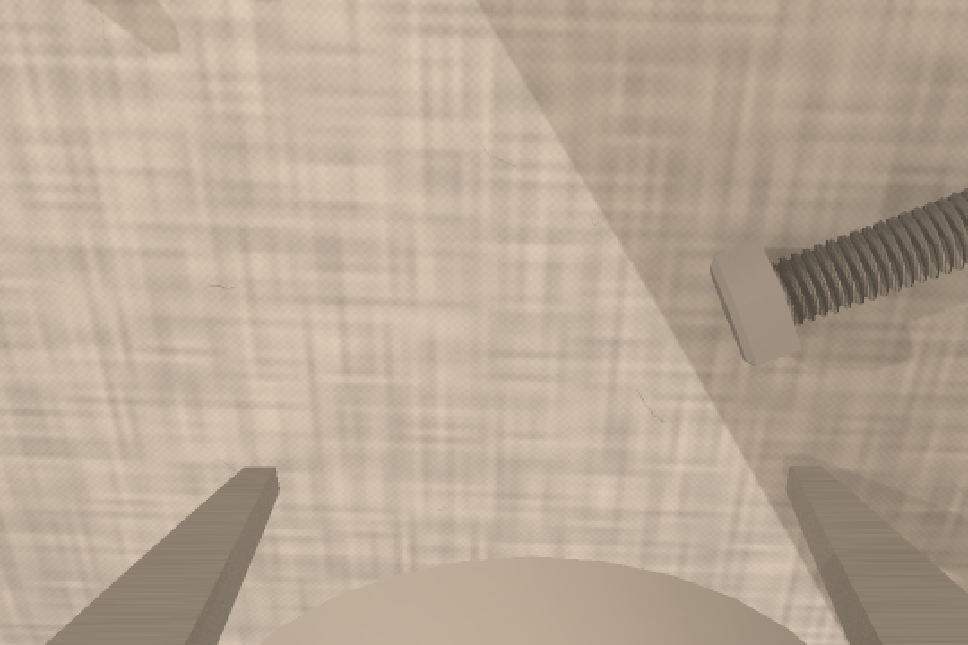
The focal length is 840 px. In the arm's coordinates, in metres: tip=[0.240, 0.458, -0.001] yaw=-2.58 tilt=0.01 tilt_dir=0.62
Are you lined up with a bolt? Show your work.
Bolt: pixel (900, 251)
Going straight down, the gripper lands at: (533, 282)
Offset right in the picture: about 0.075 m
Offset up in the picture: about 0.014 m
Picture right, in the arm's axes = (cos(yaw), sin(yaw)) = (cos(-2.58), sin(-2.58)) = (-0.846, -0.533)
Picture up, in the arm's axes = (-sin(yaw), cos(yaw)) = (0.533, -0.846)
Move = offset right * picture right + offset up * picture up = 0.075 * (-0.846, -0.533) + 0.014 * (0.533, -0.846) = (-0.056, -0.052) m
New position = tip + move = (0.240, 0.458) + (-0.056, -0.052) = (0.184, 0.406) m
Length of the move = sqrt((-0.056)^2 + (-0.052)^2) = 0.076 m
Lined up (within 0.02 m)? 0.076 >= 0.02, so no
